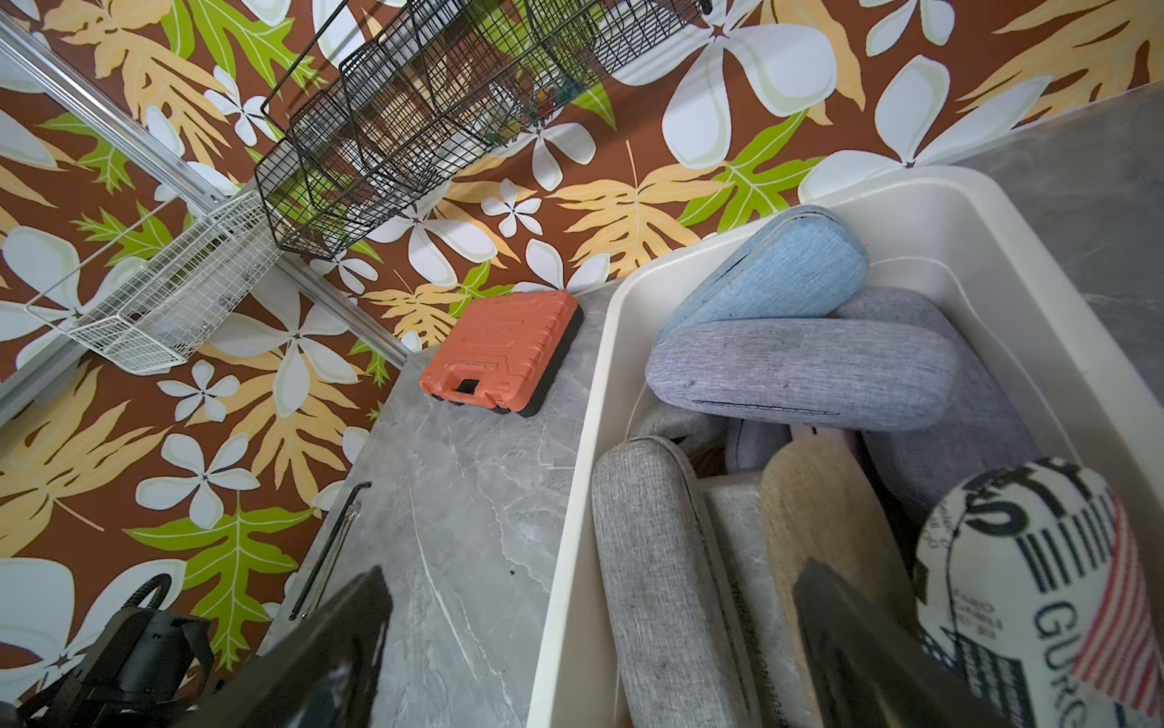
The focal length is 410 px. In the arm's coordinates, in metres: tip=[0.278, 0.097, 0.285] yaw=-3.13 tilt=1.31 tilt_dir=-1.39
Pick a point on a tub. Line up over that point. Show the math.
Tub: pixel (585, 440)
Going straight down, the gripper lands at: (747, 695)
Gap right in the image ≈ -0.059 m
Gap up in the image ≈ 0.124 m
Image right, in the arm's axes = (cos(yaw), sin(yaw)) = (cos(-3.13), sin(-3.13)) = (-1.000, -0.012)
Image up, in the arm's axes = (-sin(yaw), cos(yaw)) = (0.012, -1.000)
Move = gap right · image right + gap up · image up = -0.059 · (-1.000, -0.012) + 0.124 · (0.012, -1.000) = (0.060, -0.123) m
New position = tip + move = (0.278, 0.097) + (0.060, -0.123) = (0.338, -0.026) m
Distance to move = √(0.060² + (-0.123)²) = 0.137 m
Already lined up (within 0.02 m)? 0.137 ≥ 0.02, so no
